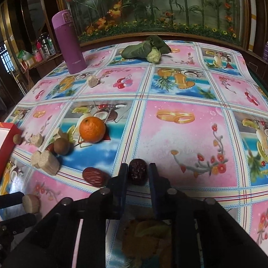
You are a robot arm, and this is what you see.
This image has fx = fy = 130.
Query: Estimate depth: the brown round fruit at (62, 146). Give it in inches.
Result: 5.5 inches
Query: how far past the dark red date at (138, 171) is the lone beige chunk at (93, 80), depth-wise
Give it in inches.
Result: 5.1 inches
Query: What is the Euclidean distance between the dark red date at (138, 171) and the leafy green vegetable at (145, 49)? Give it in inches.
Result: 12.0 inches
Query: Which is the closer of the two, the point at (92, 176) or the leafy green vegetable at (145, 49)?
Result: the point at (92, 176)
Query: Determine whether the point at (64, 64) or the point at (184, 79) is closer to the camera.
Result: the point at (184, 79)
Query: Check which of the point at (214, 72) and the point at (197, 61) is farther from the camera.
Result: the point at (197, 61)
